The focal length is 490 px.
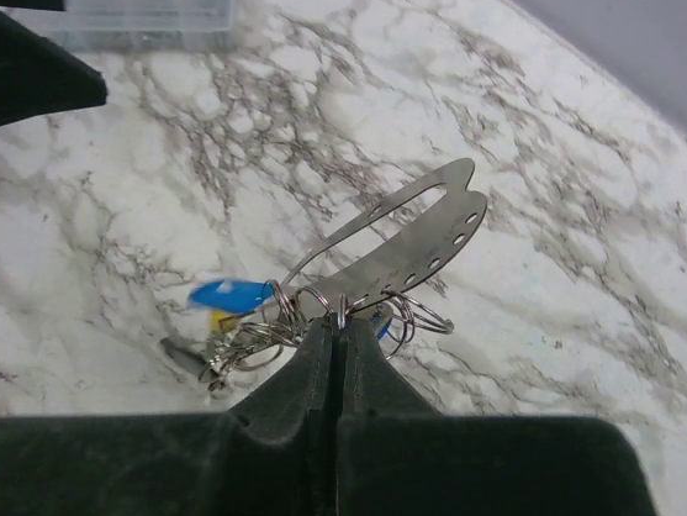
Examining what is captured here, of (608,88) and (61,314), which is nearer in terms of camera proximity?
(61,314)

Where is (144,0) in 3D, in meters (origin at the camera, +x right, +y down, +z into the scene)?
(-0.200, -0.259, 0.497)

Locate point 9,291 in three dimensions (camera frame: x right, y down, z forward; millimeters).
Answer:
(-273, 28, 404)

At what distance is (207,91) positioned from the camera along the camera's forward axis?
0.494m

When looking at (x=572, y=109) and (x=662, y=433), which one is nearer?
(x=662, y=433)

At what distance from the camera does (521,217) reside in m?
0.448

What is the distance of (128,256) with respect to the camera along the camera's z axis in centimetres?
42.0

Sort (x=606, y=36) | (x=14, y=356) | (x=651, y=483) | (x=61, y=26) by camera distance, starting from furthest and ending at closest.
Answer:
1. (x=606, y=36)
2. (x=61, y=26)
3. (x=14, y=356)
4. (x=651, y=483)

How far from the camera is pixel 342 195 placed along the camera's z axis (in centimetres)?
45.0

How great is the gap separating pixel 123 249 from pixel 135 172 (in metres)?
0.079

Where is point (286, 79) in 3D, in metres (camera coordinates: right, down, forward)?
(-0.058, -0.184, 0.504)

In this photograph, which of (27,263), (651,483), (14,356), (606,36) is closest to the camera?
(651,483)

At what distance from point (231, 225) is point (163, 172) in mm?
86

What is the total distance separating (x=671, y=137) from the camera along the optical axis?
0.497 m

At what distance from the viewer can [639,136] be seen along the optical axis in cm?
49.5

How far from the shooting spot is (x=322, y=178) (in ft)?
1.500

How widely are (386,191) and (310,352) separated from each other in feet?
1.173

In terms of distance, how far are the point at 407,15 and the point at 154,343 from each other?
44.2cm

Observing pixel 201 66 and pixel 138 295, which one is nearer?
pixel 138 295

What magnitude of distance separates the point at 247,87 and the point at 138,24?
0.388ft

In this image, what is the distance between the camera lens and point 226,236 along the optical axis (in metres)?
0.430

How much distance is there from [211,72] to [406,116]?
205 millimetres

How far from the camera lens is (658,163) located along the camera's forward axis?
18.97 inches
